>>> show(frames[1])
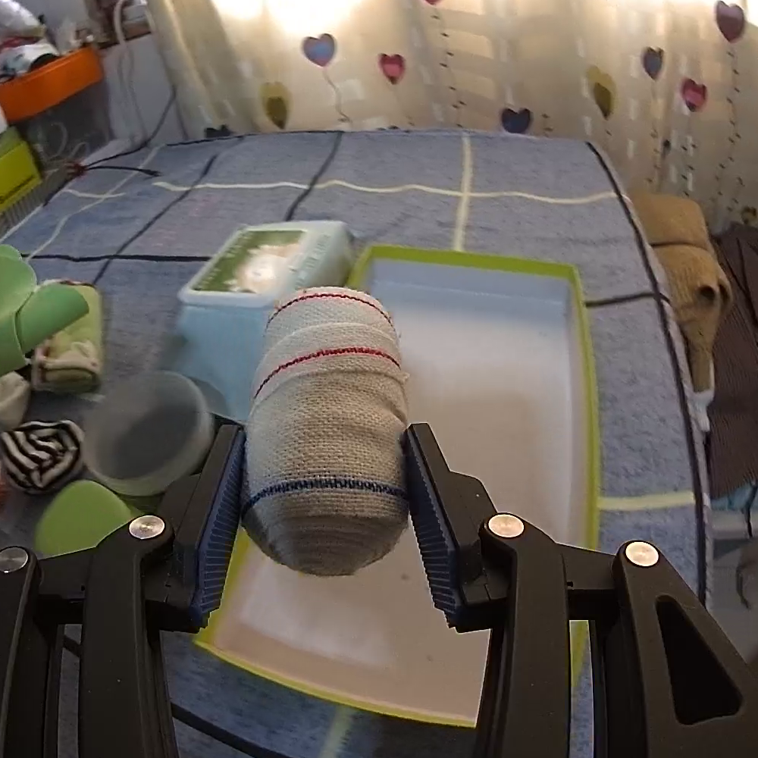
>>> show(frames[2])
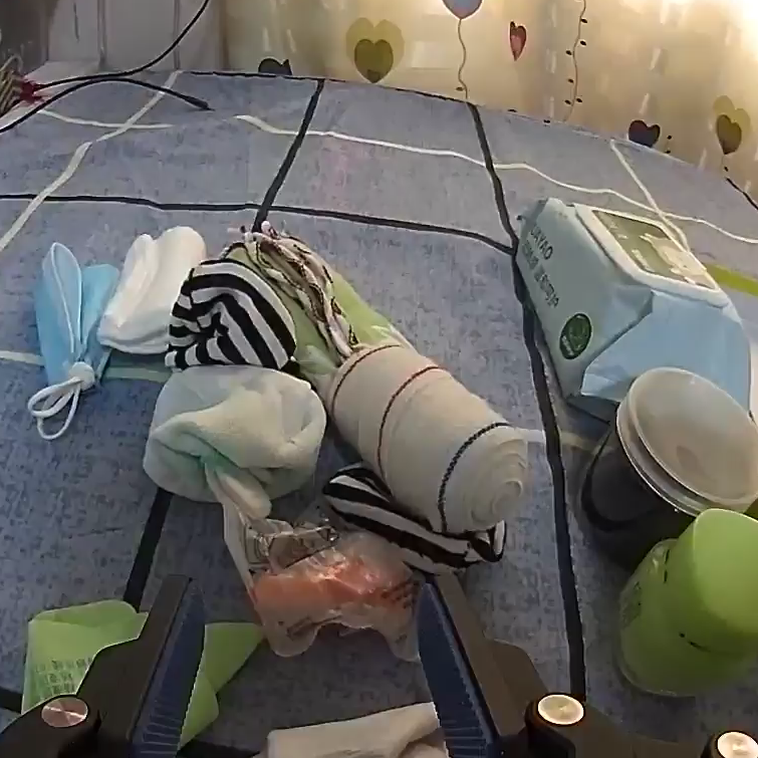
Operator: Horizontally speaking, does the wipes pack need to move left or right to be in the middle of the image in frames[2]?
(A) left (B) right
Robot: A
